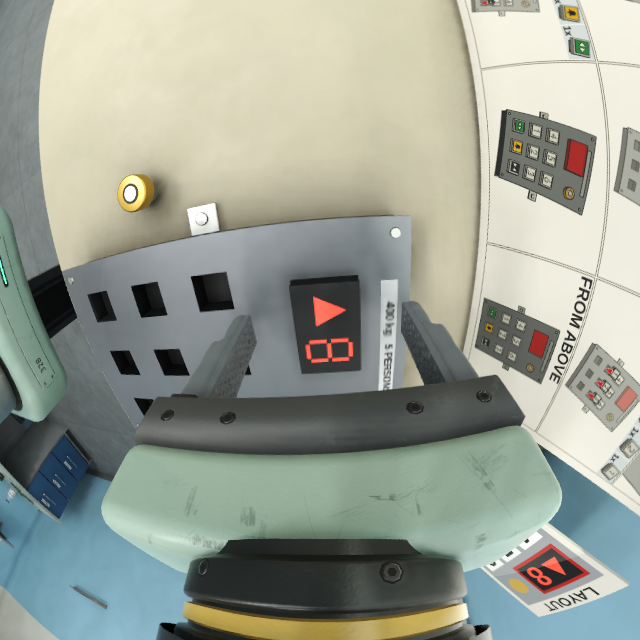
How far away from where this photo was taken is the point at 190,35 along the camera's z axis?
4.52 inches

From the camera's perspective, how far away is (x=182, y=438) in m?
0.064

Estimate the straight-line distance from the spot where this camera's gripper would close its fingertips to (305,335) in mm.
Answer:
22

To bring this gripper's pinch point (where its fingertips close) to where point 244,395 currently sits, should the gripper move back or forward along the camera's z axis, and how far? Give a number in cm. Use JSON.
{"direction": "forward", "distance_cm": 5.5}

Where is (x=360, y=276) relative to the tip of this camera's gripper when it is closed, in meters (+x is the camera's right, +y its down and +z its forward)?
(0.021, -0.029, 0.007)

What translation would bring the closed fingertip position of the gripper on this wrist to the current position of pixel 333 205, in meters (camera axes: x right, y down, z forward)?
(0.005, -0.081, 0.019)

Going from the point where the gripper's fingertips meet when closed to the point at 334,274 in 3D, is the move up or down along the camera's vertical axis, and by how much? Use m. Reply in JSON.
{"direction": "up", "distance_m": 0.030}

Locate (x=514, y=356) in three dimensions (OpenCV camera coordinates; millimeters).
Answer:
(152, 29, 181)

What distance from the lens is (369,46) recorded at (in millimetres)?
125

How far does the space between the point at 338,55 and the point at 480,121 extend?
0.109 meters

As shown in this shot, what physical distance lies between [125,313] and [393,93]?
257 mm

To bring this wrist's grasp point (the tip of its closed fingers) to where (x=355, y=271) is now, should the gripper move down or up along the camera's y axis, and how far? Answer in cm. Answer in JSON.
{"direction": "up", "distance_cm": 3.2}

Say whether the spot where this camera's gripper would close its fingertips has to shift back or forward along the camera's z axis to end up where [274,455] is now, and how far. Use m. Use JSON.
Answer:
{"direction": "back", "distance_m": 0.104}

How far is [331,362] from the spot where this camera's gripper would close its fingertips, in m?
0.037

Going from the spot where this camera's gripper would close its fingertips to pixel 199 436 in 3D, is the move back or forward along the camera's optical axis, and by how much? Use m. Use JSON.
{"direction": "back", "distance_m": 0.099}

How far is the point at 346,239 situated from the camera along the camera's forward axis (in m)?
0.160

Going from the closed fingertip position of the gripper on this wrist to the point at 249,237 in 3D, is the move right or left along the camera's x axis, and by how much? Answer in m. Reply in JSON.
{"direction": "left", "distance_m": 0.047}

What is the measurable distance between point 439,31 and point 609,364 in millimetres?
259

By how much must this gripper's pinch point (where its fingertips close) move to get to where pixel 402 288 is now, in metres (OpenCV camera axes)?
(0.049, -0.022, 0.010)

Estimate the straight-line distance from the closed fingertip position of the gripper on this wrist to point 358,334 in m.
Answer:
0.026
